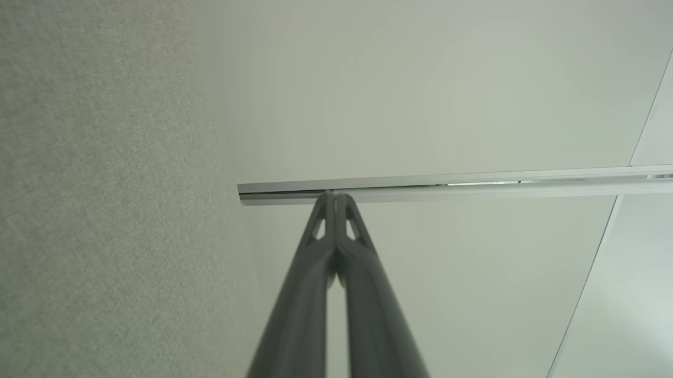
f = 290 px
Tell me how far into the scene the surface at 450,45 sits, measured from the camera. Use inches. Round it.

21 in

Distance of the surface at 154,231 from the lens, in inches? Round it.

9 in

What is the distance between the camera and the surface at 66,65, in inches? Round it.

6 in

How much distance separates the camera from the surface at 540,33, in inches? Round it.

20 in

please estimate depth for the surface at 489,374
Use inches. Round it.

35 in

From the camera, how far is the surface at 513,305, in inches? Round it.

31 in

The surface at 154,231 to the surface at 513,305, how far, in inches? Round it.

35 in

Depth to the surface at 501,363, please. Use inches. Round it.

34 in

